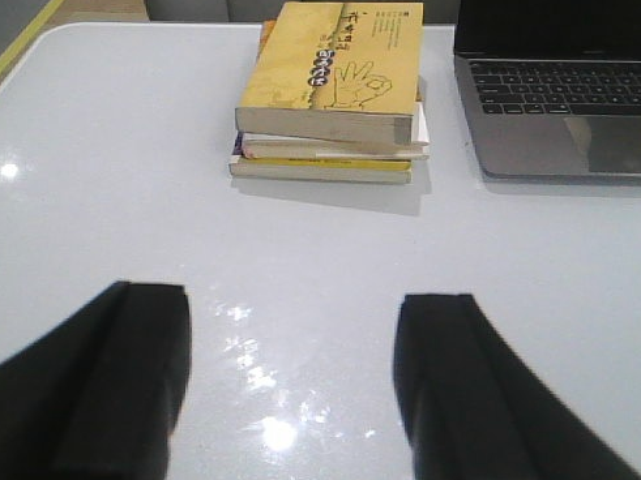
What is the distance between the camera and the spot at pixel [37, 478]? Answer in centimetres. About 7.6 centimetres
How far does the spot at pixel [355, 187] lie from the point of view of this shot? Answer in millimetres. About 536 millimetres
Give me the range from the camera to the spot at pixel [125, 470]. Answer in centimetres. About 7.8 centimetres
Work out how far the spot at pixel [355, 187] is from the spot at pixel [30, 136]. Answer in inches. About 12.1 inches
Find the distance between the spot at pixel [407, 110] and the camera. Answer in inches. About 19.5 inches
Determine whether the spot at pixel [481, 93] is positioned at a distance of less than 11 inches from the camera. Nope
